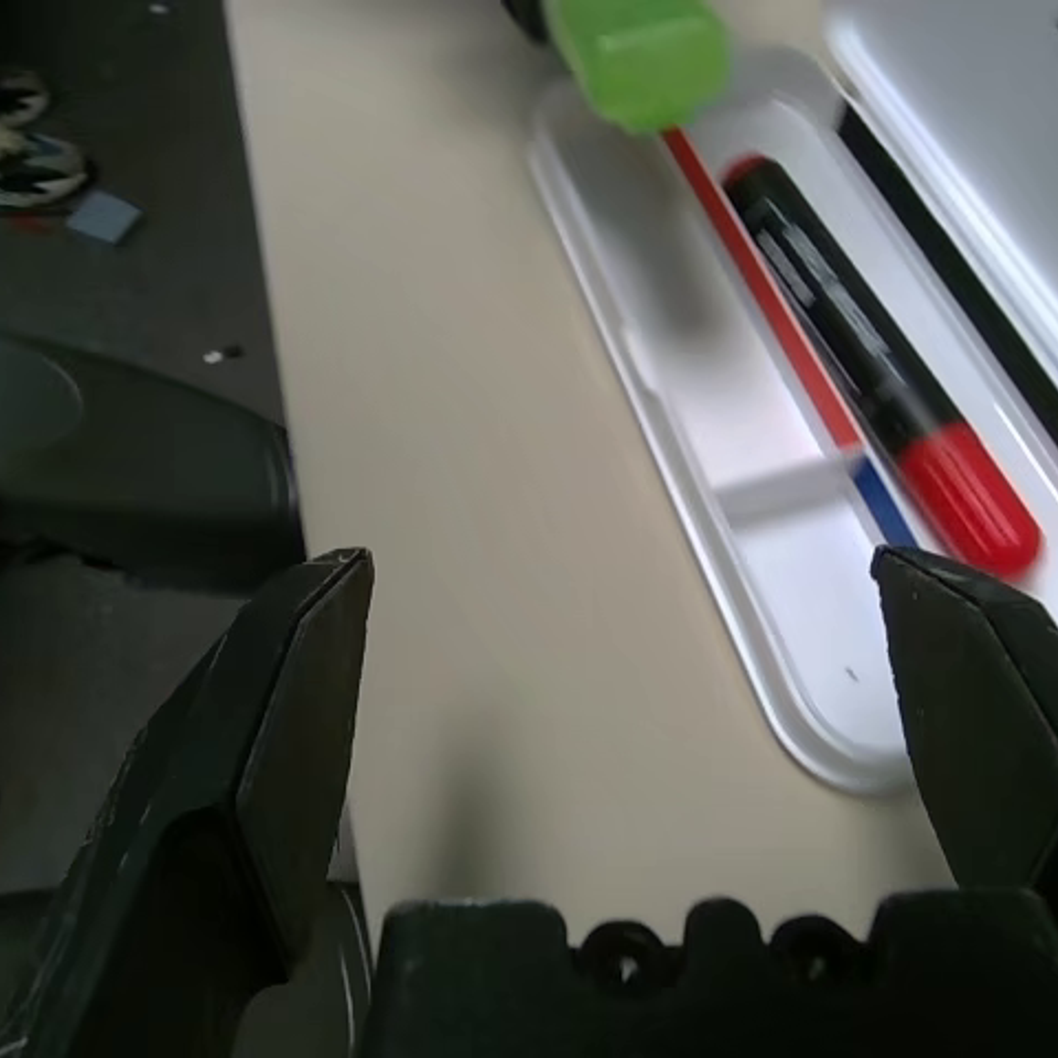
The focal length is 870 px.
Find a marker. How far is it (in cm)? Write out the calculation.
Location: (970, 505)
Edges: (842, 394), (911, 347)
Span in pixels = √((911 - 842)² + (394 - 347)²) = 83 px
Real span ≈ 1.8 cm
Distance from the camera = focal length × real span / span in pixels = 870 × 1.8 / 83 = 18.9 cm
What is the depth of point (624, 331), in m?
0.204
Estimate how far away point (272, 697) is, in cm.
8.6
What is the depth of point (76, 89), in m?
1.402
